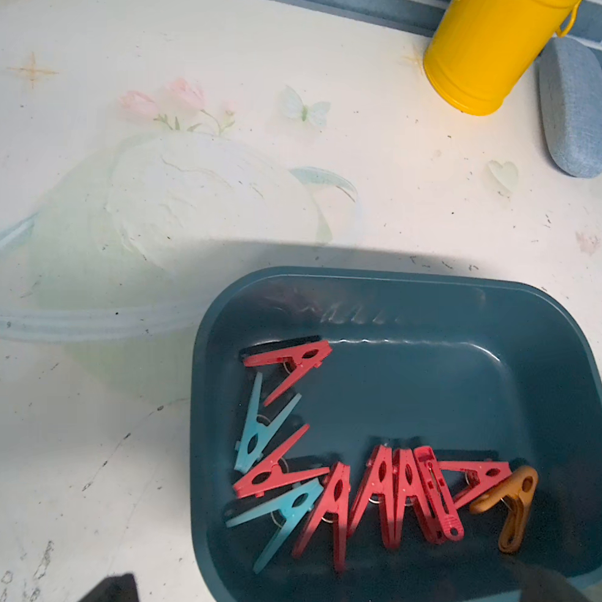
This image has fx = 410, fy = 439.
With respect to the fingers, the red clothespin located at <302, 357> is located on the left.
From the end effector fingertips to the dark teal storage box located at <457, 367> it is 231 millimeters.
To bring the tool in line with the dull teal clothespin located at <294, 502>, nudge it left.
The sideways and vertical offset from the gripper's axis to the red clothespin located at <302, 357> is 17 millimeters left and 40 millimeters down.
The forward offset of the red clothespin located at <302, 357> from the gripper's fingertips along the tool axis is 169 millimeters.
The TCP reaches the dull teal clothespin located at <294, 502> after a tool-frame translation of 20 millimeters left, 99 millimeters down and 113 millimeters forward.
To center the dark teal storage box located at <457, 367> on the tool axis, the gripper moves 95 millimeters right and 65 millimeters down.
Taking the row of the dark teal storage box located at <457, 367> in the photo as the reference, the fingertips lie below it.
